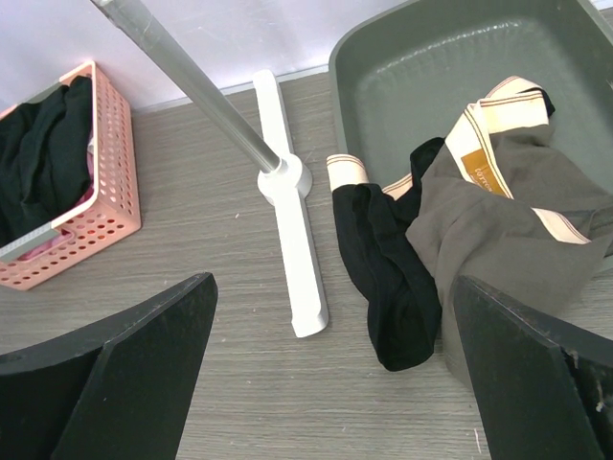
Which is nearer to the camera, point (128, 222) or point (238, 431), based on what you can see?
point (238, 431)

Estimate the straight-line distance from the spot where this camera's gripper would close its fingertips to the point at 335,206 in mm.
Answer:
230

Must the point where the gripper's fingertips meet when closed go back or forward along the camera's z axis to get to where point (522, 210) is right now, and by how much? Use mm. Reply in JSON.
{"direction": "forward", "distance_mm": 157}

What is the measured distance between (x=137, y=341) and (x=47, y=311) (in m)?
0.547

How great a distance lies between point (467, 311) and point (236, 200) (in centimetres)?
41.1

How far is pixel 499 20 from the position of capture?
0.462 metres

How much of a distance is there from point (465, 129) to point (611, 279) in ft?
0.571

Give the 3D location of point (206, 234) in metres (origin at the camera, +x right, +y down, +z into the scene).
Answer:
(-0.118, 0.005, 0.507)

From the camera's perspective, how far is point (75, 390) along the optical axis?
7.5cm

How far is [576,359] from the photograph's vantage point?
0.070m

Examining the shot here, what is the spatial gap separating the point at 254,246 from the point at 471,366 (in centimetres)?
36.1

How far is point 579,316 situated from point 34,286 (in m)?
0.641

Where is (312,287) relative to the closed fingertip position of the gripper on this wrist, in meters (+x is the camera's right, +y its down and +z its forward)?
(-0.002, 0.034, 0.244)

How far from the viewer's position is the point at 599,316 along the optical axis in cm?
30.2

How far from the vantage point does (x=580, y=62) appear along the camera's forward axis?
38.9cm

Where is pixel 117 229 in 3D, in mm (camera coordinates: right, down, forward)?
(-237, 0, 541)

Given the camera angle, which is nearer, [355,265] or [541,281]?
[541,281]

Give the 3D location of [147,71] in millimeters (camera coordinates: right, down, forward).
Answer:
(-238, -239, 645)

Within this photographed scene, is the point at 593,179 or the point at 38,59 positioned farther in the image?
the point at 38,59

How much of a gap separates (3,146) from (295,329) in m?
0.516

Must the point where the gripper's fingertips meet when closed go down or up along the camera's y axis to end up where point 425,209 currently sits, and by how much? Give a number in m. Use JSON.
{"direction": "up", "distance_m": 0.037}

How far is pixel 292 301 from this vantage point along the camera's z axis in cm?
39.4

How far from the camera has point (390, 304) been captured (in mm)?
307

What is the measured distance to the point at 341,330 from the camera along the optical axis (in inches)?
15.08

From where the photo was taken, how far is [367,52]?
0.493 meters

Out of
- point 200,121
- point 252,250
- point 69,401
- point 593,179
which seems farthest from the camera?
point 200,121

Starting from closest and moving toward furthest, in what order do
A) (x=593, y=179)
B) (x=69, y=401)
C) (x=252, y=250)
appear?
(x=69, y=401) → (x=593, y=179) → (x=252, y=250)
